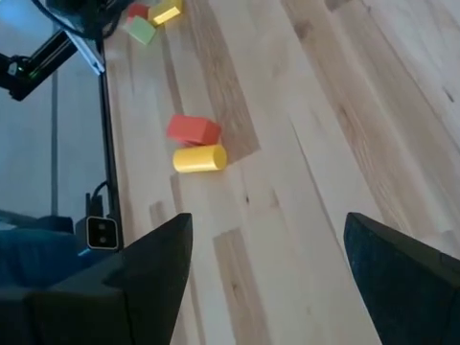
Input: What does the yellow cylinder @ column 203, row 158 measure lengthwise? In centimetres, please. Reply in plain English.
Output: close to 6.7 centimeters
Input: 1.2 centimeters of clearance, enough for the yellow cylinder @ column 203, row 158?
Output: no
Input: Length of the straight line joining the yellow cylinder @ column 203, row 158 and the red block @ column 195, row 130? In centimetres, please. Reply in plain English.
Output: They're about 3.8 centimeters apart.
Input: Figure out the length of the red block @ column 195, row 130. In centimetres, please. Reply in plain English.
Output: Maybe 6.7 centimeters.
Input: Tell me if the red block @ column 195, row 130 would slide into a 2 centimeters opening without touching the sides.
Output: no
